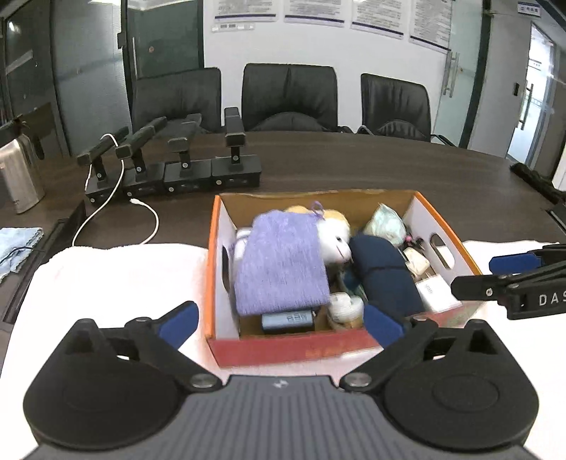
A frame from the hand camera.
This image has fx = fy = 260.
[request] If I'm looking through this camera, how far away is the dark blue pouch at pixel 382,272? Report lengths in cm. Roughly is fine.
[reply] The dark blue pouch at pixel 382,272 has a depth from the camera of 28cm.
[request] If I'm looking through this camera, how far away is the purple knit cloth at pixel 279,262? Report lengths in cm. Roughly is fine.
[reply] The purple knit cloth at pixel 279,262 has a depth from the camera of 28cm.
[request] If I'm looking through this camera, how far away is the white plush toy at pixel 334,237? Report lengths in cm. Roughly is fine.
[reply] The white plush toy at pixel 334,237 has a depth from the camera of 29cm.
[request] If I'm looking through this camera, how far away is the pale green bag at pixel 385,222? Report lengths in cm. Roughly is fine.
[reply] The pale green bag at pixel 385,222 has a depth from the camera of 35cm.
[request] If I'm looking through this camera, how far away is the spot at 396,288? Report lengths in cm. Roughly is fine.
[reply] The spot at 396,288 has a depth from the camera of 27cm.
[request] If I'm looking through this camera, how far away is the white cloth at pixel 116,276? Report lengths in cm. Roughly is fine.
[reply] The white cloth at pixel 116,276 has a depth from the camera of 32cm.
